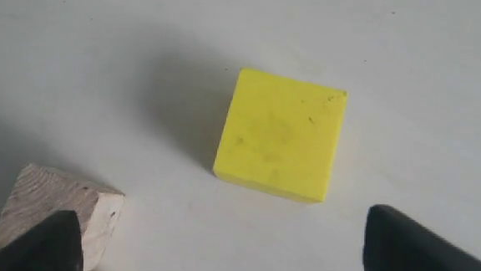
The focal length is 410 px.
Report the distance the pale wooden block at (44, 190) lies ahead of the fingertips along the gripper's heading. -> 107 millimetres along the approach axis.
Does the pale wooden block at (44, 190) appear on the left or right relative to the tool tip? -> It's left for the pale wooden block at (44, 190).
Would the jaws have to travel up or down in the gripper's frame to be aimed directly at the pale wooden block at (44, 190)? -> Move down.
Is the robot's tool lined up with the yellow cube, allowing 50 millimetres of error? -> Yes.
